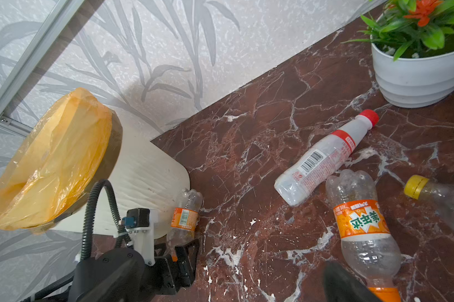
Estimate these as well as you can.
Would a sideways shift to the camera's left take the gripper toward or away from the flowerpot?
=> Away from.
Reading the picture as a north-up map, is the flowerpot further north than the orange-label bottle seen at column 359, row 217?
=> Yes.
